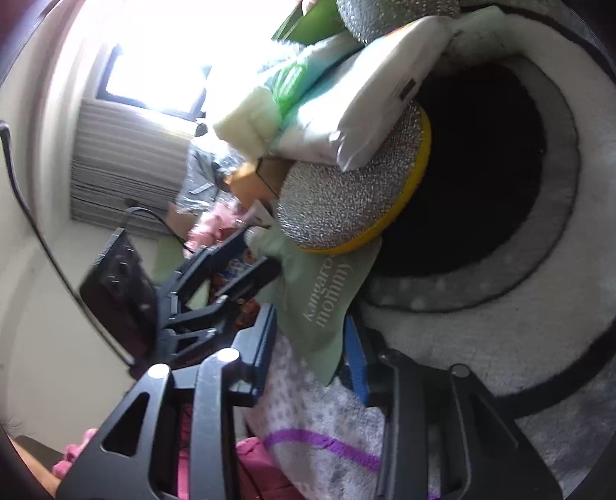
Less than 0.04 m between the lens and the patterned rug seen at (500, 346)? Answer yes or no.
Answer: no
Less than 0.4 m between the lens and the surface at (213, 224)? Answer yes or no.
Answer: yes
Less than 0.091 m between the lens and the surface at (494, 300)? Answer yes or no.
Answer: yes
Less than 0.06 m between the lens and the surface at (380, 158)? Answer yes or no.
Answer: no
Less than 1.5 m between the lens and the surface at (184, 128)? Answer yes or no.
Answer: no
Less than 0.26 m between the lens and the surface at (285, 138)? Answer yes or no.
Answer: yes
